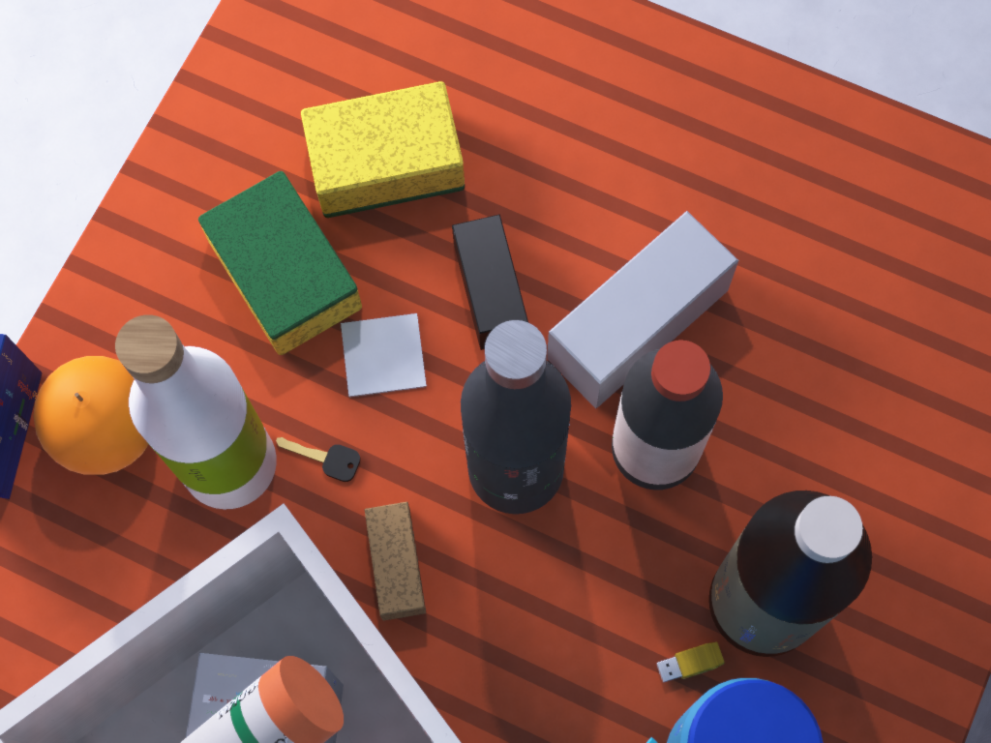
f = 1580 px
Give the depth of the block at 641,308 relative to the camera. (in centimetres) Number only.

95.8

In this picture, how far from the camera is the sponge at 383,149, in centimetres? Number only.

100.8

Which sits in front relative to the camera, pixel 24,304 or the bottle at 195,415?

bottle at 195,415

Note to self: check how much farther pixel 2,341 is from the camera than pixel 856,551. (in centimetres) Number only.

14.7

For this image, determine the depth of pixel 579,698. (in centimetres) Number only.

94.1

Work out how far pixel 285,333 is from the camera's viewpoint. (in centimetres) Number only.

97.8

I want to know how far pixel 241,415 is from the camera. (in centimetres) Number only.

86.6

